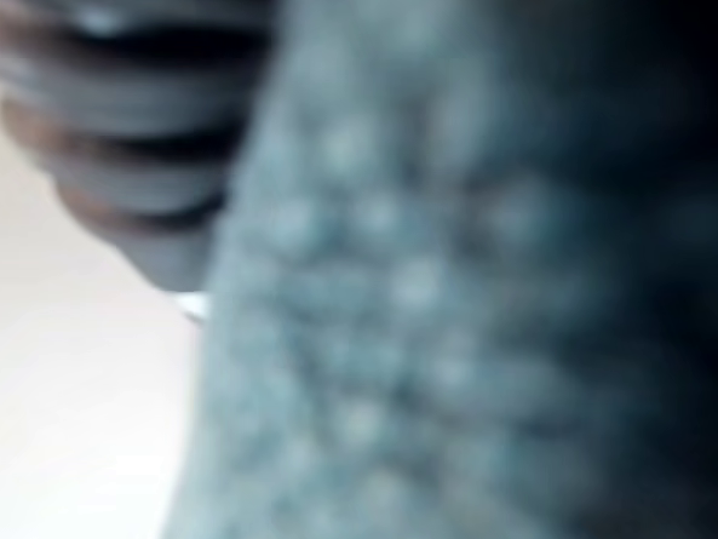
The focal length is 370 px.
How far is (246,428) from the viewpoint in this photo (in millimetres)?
81

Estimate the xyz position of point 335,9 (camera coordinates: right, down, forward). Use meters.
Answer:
(-0.003, -0.032, 0.046)

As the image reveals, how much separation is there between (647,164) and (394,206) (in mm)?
25

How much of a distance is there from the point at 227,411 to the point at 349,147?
2.70 inches

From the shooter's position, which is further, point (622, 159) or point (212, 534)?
point (212, 534)

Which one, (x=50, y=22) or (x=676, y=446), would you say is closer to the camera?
(x=676, y=446)

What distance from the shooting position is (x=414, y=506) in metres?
0.06

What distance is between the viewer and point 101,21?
2.63 inches

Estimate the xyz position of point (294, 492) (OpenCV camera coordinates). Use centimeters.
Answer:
(-1.3, 4.6, 7.3)

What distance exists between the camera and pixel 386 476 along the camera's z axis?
0.07m

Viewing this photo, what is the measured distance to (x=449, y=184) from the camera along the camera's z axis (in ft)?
0.14

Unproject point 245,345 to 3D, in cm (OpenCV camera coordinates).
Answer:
(-2.0, 1.3, 6.2)

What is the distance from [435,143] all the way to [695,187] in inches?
0.95

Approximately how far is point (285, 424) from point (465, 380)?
0.05 m

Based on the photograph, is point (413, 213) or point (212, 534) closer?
point (413, 213)

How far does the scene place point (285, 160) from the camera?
5.4 centimetres

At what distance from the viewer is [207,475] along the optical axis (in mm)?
85

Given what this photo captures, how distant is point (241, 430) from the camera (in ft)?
0.27

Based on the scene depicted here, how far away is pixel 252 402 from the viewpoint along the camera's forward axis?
0.255ft

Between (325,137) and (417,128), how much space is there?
0.042 feet

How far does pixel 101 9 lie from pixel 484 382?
8.9cm
